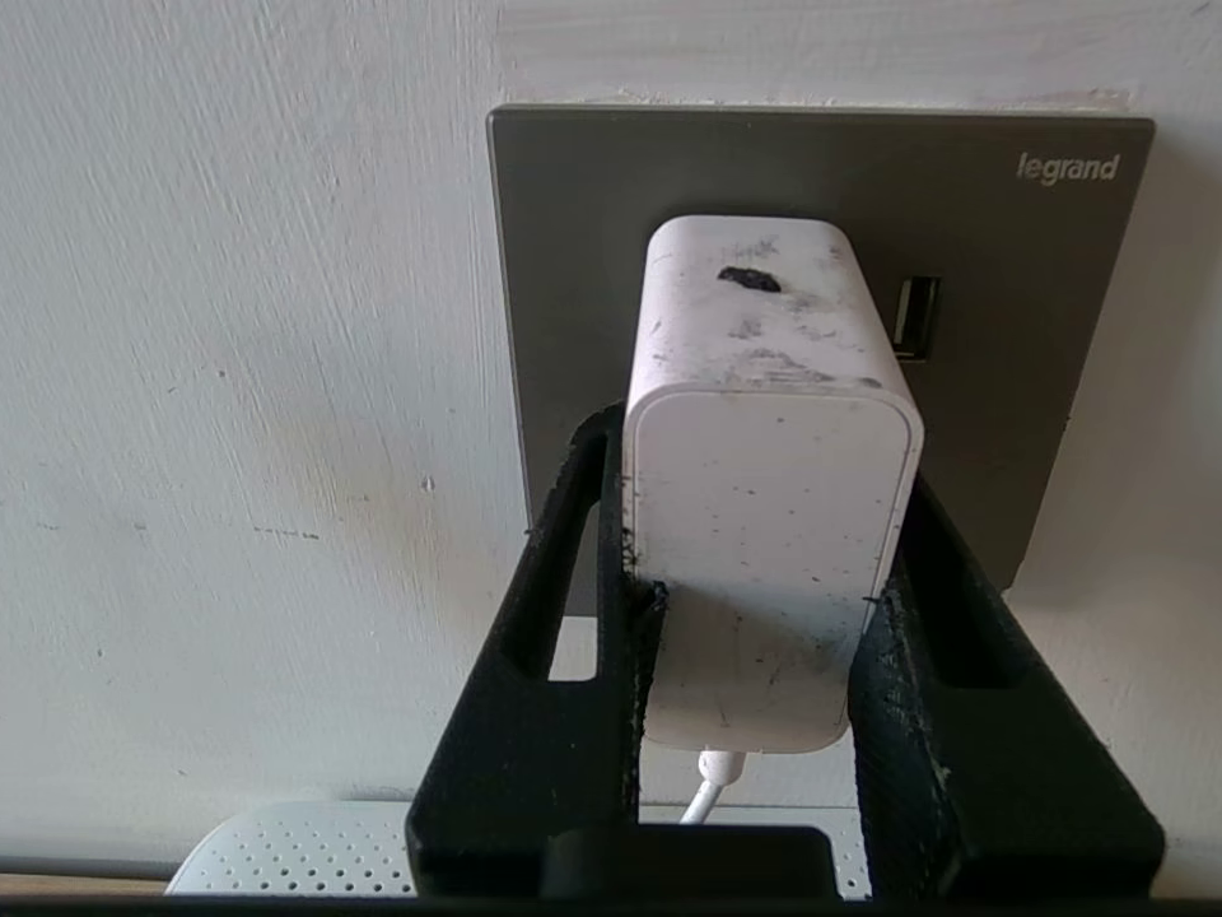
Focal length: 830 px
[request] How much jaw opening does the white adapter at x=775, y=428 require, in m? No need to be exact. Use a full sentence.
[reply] To fit around the white adapter at x=775, y=428, the fingers should spread 0.03m.
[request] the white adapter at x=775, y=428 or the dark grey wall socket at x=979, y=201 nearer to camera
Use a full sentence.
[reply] In the depth comparison of the white adapter at x=775, y=428 and the dark grey wall socket at x=979, y=201, the closer one is the white adapter.
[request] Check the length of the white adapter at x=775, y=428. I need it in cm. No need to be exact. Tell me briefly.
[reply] Along its longest axis, the white adapter at x=775, y=428 measures 7cm.
